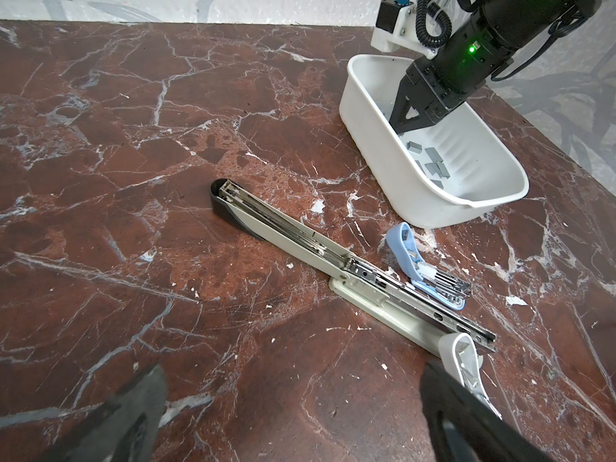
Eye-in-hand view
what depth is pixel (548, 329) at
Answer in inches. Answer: The camera is 11.9 inches from pixel (548, 329).
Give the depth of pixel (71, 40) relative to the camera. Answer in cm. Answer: Maybe 31.3 centimetres.
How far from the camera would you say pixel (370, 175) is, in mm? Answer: It's about 345 millimetres away.
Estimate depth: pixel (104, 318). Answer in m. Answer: Roughly 0.182 metres from the viewpoint.
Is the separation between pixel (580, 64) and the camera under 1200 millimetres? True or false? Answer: true
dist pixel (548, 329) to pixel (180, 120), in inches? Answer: About 18.5 inches.
